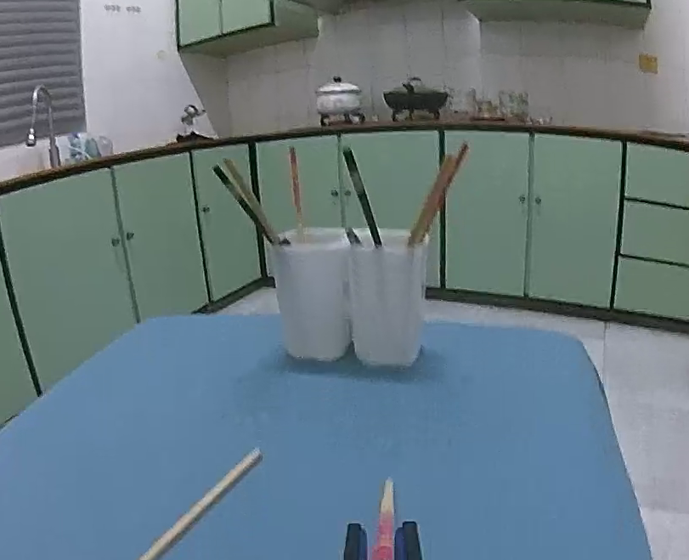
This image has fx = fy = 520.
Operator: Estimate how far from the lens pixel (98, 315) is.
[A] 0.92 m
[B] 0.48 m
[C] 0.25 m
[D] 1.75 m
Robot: [D] 1.75 m
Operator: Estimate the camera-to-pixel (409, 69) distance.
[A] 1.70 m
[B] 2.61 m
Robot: [B] 2.61 m
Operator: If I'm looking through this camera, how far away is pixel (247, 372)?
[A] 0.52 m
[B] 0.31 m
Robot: [A] 0.52 m
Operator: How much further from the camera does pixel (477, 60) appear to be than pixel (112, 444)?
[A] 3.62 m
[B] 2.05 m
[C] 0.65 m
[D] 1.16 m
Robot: [B] 2.05 m
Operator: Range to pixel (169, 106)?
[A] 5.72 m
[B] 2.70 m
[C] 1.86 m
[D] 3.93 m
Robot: [B] 2.70 m
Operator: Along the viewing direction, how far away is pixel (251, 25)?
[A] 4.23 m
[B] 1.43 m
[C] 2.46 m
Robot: [C] 2.46 m
